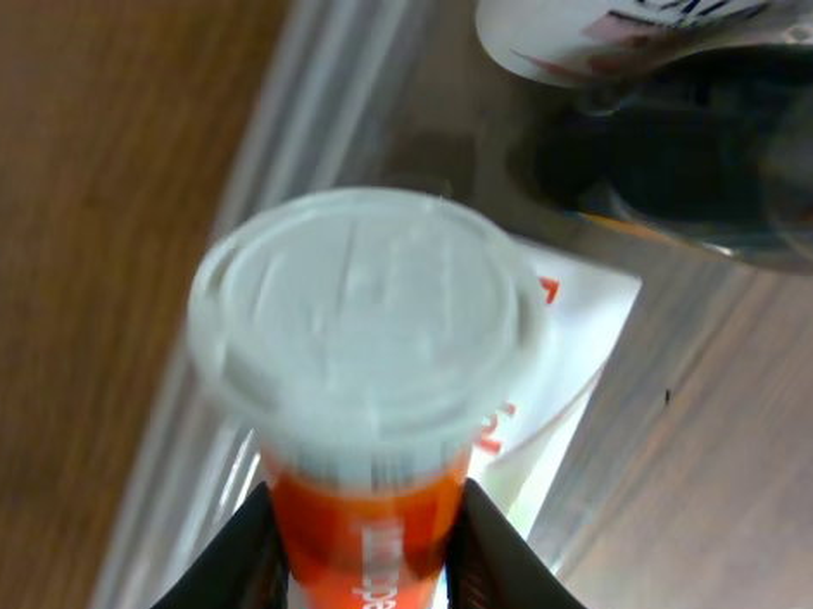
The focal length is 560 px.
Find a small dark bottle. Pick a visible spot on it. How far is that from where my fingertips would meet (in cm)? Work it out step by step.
Where the fingertips would meet: pixel (367, 510), depth ≈ 9.5 cm
Small dark bottle: pixel (748, 154), depth ≈ 8.3 cm
Ahead = object depth − fingertip depth = 8.3 − 9.5 = -1.2 cm
Right of the fingertips ≈ 5.7 cm
Down from the fingertips ≈ -5.7 cm
Straight-line distance = √(ahead² + right² + down²) = √((-1.2)² + 5.7² + (-5.7)²) = 8.1 cm
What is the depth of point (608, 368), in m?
0.18
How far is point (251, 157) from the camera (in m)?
0.16
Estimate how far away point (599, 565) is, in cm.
19.6
